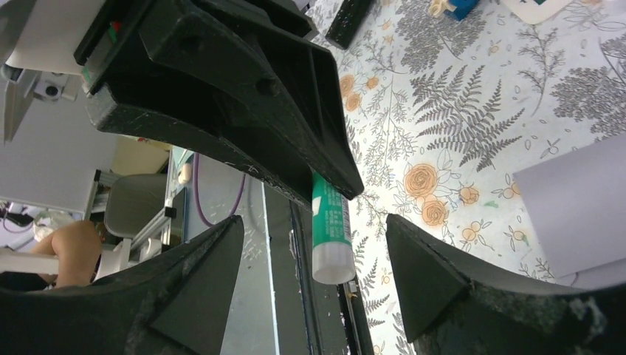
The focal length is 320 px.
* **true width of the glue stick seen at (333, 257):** 1.8 centimeters
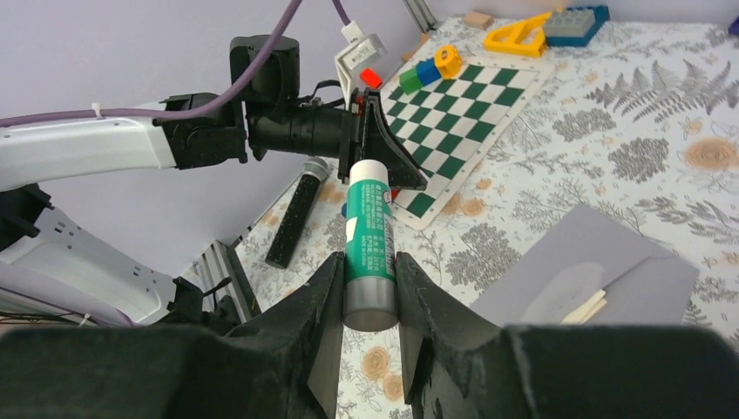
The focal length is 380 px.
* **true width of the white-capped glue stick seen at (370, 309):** 1.8 centimeters
